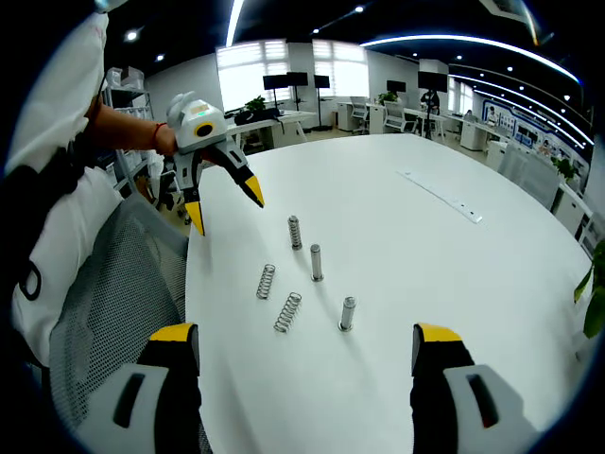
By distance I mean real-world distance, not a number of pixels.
[request] Judging from the image, how far is pixel <313, 269> from pixel <360, 148>?
[reply] 25.8 inches
[request] How far is it from pixel <173, 314> over to pixel <165, 179>?
[reply] 71.0 inches
[request] i need the depth for pixel <360, 148>
[reply] 29.2 inches
